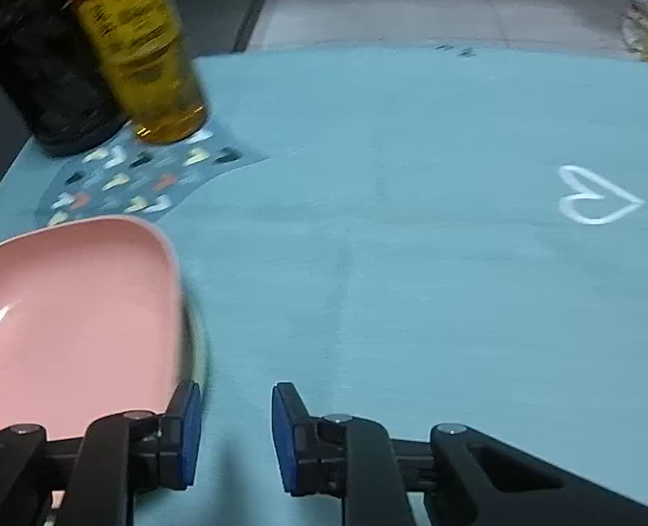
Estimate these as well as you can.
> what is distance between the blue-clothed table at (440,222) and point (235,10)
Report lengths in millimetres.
1186 millimetres
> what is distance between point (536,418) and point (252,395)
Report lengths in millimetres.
120 millimetres
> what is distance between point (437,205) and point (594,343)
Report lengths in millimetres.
106 millimetres
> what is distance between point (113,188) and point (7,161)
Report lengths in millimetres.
278 millimetres
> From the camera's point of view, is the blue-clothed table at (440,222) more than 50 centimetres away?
nope
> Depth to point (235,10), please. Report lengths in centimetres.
122.5 centimetres
